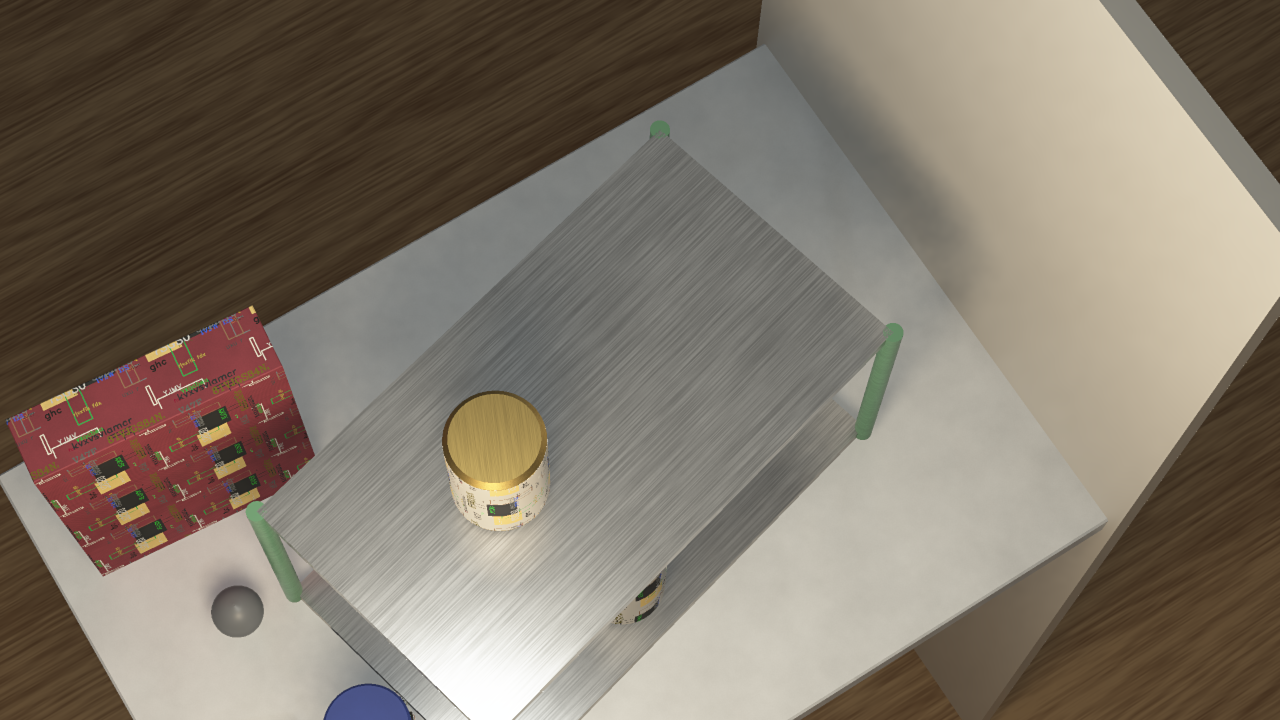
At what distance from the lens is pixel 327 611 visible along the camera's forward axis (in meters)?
2.012

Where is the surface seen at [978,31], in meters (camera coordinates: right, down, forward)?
(0.245, -0.237, 1.764)

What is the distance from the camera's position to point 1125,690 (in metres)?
2.885

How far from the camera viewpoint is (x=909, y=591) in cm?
203.7

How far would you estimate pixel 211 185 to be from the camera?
3094mm

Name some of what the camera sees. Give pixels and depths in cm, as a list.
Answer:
- can [497, 460]: 170.6 cm
- ball [237, 611]: 198.0 cm

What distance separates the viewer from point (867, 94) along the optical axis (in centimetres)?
204.1

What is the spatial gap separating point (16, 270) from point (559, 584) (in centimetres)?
147.8

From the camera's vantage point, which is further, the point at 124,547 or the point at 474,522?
the point at 124,547

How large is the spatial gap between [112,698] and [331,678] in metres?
0.945

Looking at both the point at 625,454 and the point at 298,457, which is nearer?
the point at 625,454

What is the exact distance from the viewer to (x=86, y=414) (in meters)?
1.803

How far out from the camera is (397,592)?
178.6cm

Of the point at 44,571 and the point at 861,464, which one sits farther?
the point at 44,571

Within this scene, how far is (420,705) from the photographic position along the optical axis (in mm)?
1986

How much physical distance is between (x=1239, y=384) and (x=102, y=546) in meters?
1.581

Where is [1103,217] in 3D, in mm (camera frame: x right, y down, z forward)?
(330, -102, 1739)

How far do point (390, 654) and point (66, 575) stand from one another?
0.282 m
